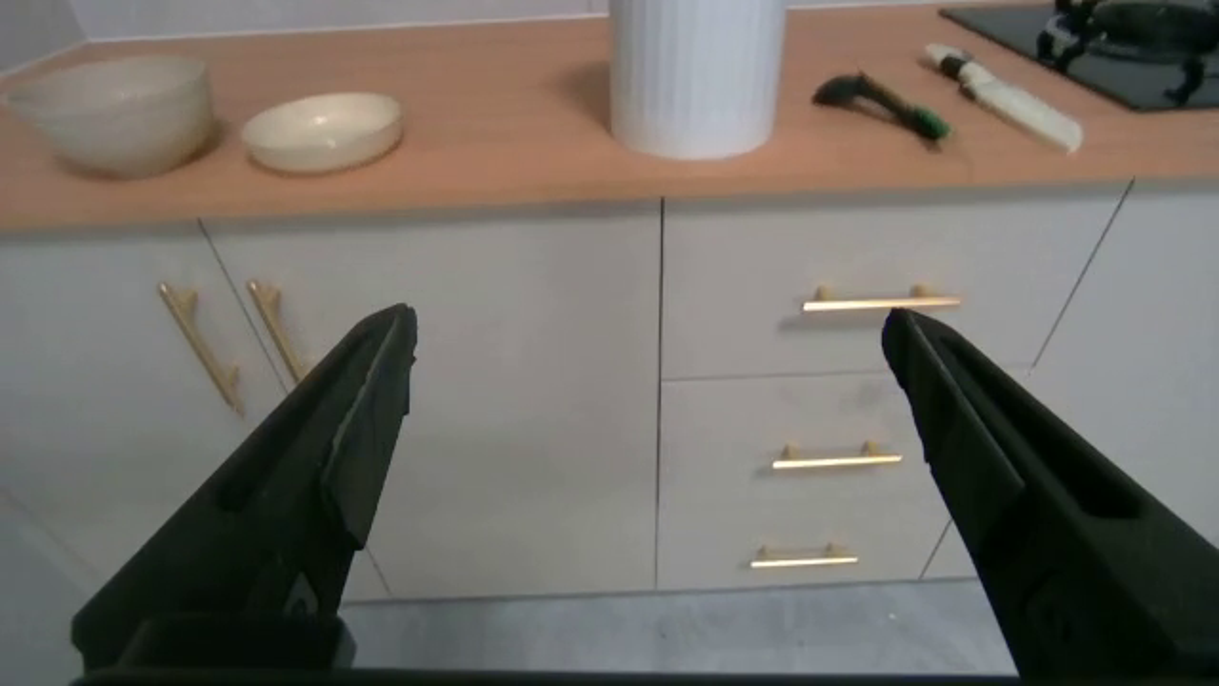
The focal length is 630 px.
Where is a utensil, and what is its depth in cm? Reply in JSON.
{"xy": [332, 121], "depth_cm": 56.0}
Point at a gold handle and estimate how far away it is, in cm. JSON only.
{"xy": [179, 302], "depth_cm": 53.6}
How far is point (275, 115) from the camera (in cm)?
54.1
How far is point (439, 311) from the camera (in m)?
0.561
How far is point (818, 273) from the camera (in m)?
0.547
